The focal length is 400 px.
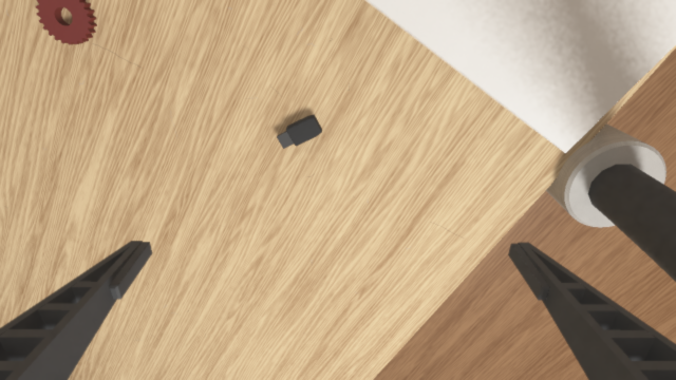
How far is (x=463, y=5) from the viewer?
24.4 cm

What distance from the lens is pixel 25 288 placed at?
463 mm

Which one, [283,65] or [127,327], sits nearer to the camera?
[283,65]

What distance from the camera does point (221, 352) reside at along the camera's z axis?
0.504 metres

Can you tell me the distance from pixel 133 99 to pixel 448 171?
11.88 inches

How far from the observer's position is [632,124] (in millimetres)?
1201

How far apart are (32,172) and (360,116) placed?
332 millimetres

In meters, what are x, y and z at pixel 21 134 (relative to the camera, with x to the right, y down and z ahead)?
(-0.302, -0.053, 0.377)

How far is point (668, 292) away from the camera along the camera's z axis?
4.881ft

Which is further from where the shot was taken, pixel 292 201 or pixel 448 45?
pixel 292 201

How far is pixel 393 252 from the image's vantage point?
430 mm

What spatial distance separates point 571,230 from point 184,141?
1.397m

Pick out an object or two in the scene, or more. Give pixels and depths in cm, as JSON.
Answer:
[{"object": "gear", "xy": [64, 30], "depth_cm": 32.6}, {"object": "plug", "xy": [300, 132], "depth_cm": 35.8}]

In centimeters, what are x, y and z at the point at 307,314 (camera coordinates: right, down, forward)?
(-3.6, 14.8, 47.2)

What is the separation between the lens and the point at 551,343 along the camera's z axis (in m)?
1.617

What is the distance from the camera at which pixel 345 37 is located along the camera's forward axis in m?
0.333

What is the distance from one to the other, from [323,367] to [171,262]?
23.6 cm

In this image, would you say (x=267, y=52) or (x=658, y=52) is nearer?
(x=658, y=52)
